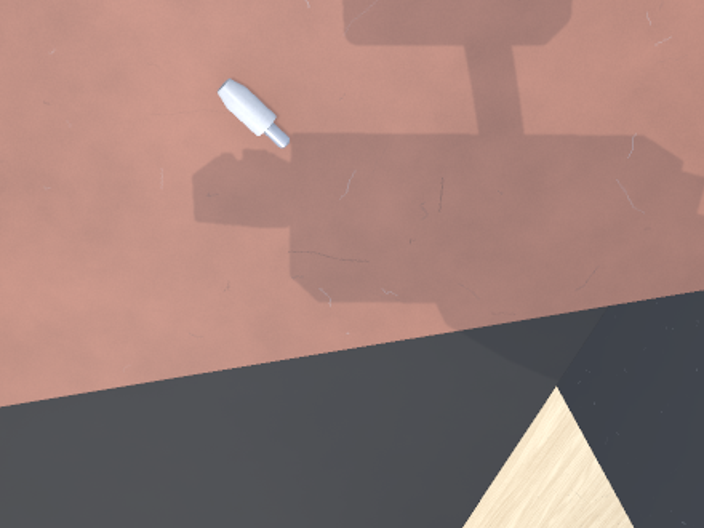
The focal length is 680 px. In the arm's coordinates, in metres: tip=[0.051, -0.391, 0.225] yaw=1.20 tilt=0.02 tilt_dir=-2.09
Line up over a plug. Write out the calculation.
Plug: pixel (252, 112)
Spot straight below the gripper: (310, 88)
Gap right in the picture ~ -0.023 m
Gap up in the picture ~ -0.007 m
Picture right, in the arm's axes = (cos(yaw), sin(yaw)) = (cos(1.20), sin(1.20)) = (0.362, 0.932)
Picture up, in the arm's axes = (-sin(yaw), cos(yaw)) = (-0.932, 0.362)
Move = gap right * picture right + gap up * picture up = -0.023 * (0.362, 0.932) + (-0.007) * (-0.932, 0.362) = (-0.002, -0.024) m
Goal = tip + move = (0.051, -0.391) + (-0.002, -0.024) = (0.049, -0.415) m
Distance to move = sqrt((-0.002)**2 + (-0.024)**2) = 0.024 m
Lined up before the move (within 0.02 m)? 0.024 >= 0.02, so no
